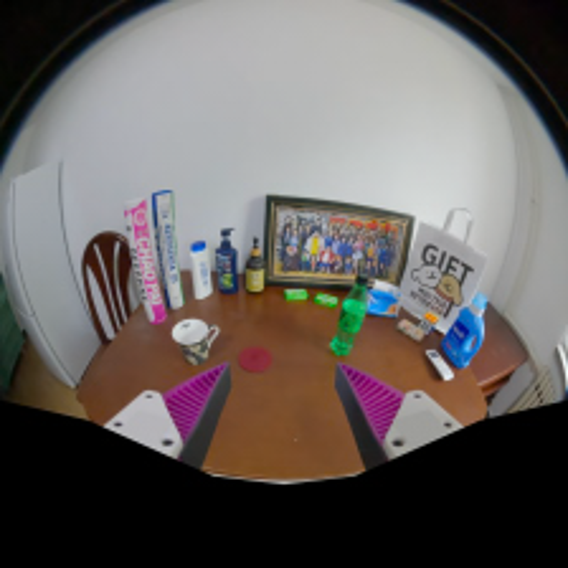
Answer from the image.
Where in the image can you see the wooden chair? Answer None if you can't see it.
(110,275)
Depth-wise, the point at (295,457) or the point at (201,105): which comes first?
The point at (295,457).
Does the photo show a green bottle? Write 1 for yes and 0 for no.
1
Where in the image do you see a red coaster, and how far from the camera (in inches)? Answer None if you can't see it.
(254,358), 22.2 inches
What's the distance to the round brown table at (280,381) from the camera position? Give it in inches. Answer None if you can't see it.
Close to 20.0 inches.
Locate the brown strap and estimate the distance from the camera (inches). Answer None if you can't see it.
None
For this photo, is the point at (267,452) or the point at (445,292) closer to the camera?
Looks like the point at (267,452).
